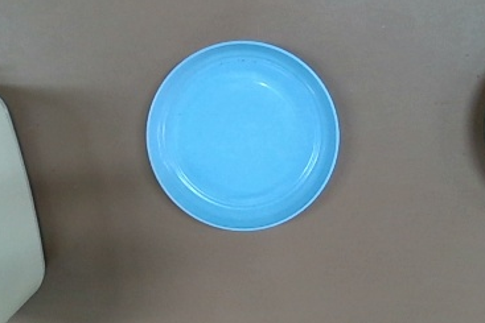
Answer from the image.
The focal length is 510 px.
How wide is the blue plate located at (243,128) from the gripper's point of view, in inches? ~7.8 in
